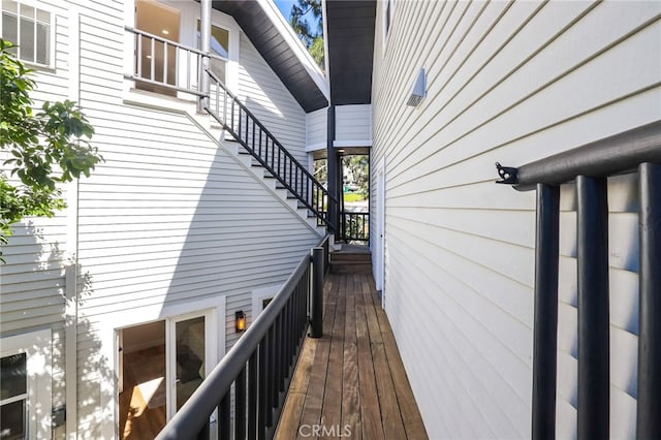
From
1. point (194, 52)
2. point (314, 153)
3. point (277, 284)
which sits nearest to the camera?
point (194, 52)

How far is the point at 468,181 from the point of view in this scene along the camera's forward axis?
1.38 m

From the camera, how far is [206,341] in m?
5.29

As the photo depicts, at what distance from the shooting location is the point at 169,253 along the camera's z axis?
4727 mm

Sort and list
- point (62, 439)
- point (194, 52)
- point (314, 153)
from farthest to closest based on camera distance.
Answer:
1. point (314, 153)
2. point (194, 52)
3. point (62, 439)

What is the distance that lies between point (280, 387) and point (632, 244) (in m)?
2.04

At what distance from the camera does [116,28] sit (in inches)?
176

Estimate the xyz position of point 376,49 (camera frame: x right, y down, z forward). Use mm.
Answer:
(882, -3282, 5848)

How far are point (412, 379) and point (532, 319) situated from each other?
1.77m

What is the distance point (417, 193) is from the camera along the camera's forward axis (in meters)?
2.44

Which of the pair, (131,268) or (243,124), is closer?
(131,268)

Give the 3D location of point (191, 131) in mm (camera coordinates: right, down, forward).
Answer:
(-2284, -1452, 5008)

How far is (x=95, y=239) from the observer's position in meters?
4.14

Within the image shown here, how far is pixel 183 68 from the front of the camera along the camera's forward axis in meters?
6.23

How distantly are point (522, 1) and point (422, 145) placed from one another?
1.29 metres

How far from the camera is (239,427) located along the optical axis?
1287mm

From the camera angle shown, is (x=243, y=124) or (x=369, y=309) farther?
(x=243, y=124)

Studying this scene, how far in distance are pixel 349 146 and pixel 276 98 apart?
6.98 feet

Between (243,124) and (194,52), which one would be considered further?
(243,124)

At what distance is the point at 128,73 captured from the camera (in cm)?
451

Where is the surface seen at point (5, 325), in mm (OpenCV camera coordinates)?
(-3862, 1259, 3621)

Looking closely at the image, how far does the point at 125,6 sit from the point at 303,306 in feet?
16.8

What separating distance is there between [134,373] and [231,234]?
335cm
